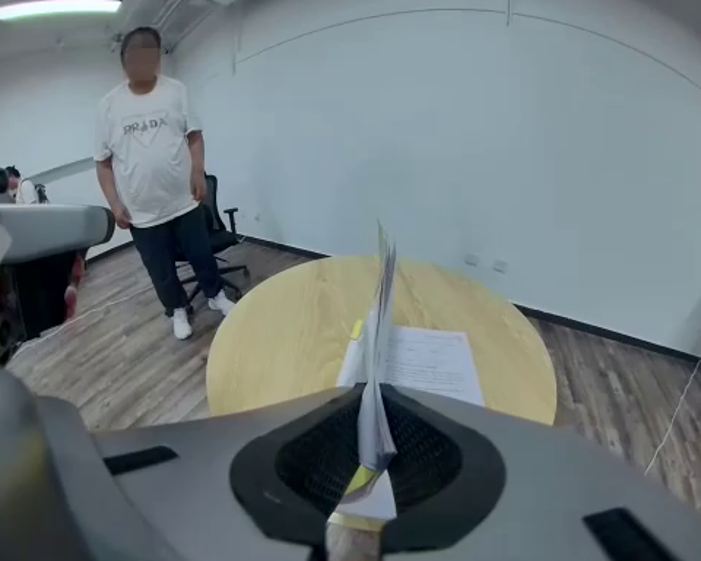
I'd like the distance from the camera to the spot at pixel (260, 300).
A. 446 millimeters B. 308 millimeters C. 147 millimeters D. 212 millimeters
A.
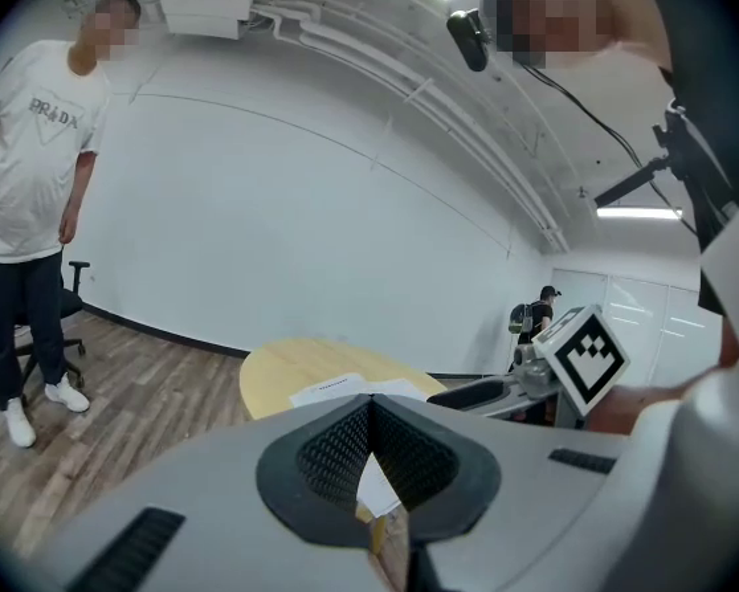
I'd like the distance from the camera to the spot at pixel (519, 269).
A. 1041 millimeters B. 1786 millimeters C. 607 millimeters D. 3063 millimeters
D.
